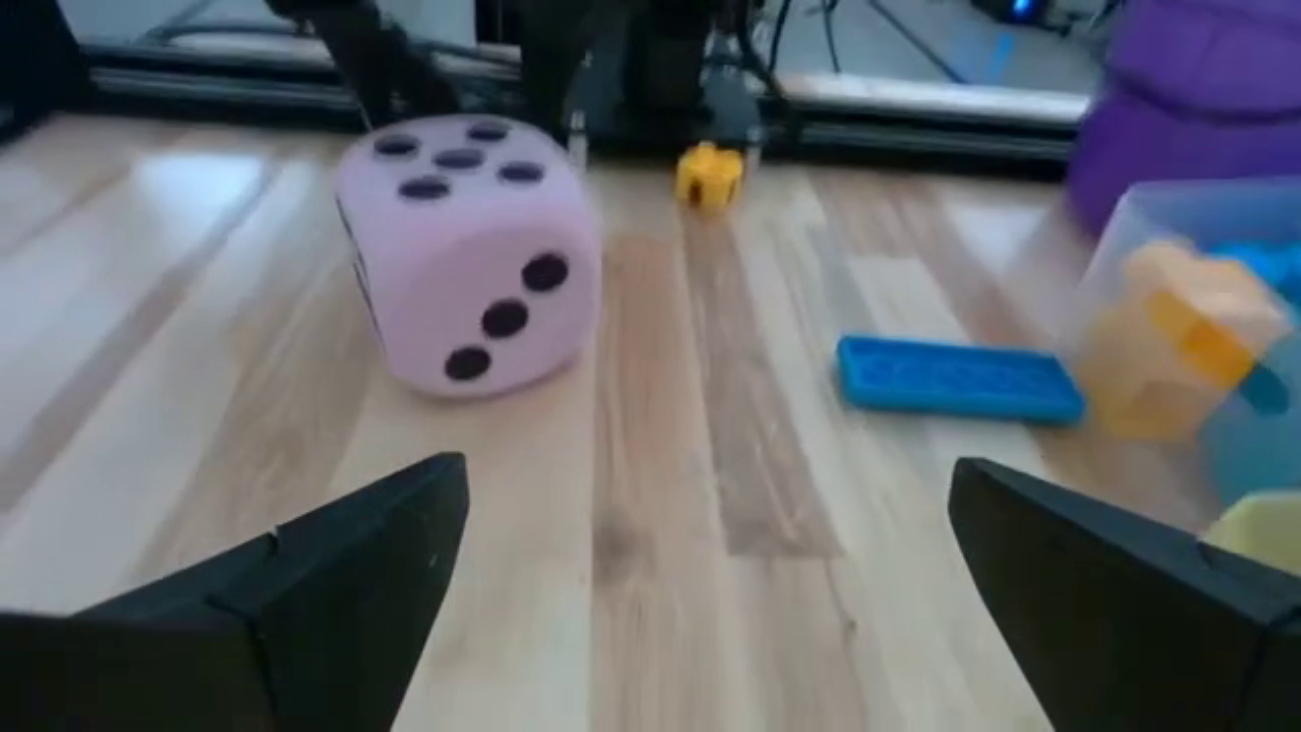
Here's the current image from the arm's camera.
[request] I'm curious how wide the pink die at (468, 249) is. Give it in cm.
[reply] About 7.9 centimeters, judging by the image.
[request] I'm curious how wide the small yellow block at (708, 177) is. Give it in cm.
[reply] About 4.0 centimeters, judging by the image.
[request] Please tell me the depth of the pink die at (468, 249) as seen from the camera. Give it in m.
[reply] About 0.207 meters from the camera.
